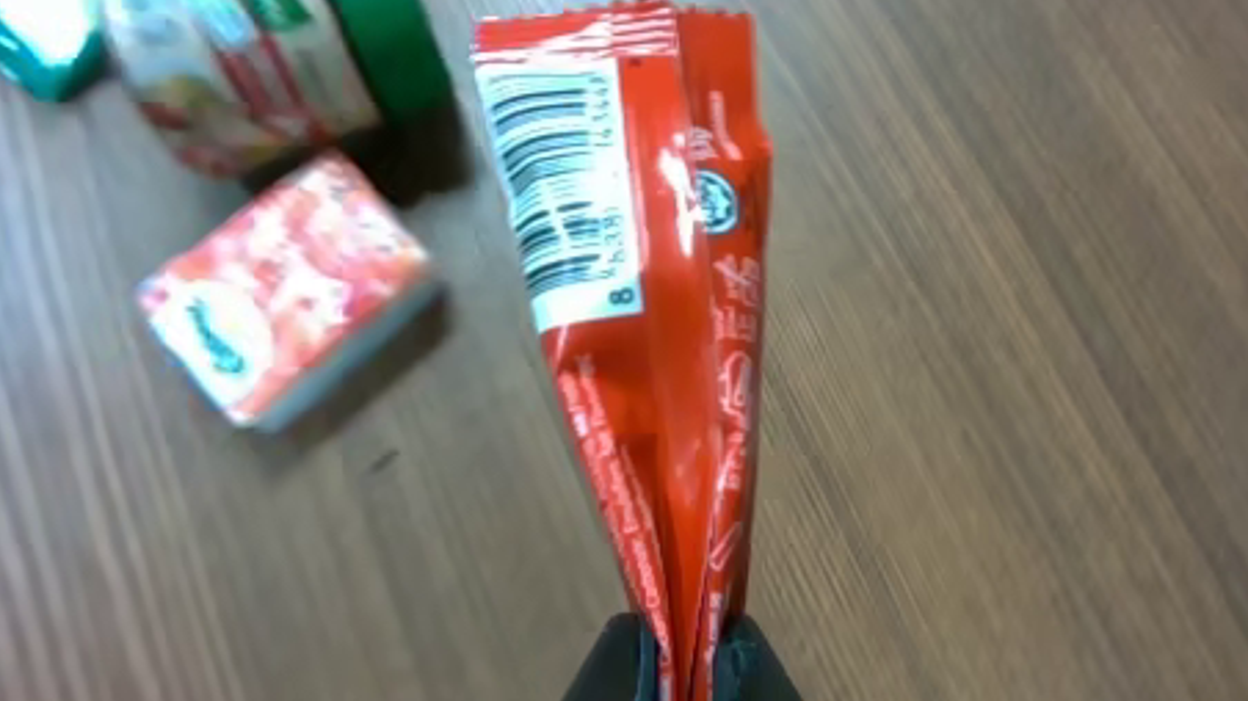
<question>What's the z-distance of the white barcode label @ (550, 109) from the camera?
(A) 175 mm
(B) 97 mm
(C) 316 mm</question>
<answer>(B)</answer>
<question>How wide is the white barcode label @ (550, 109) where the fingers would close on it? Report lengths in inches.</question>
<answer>0.5 in</answer>
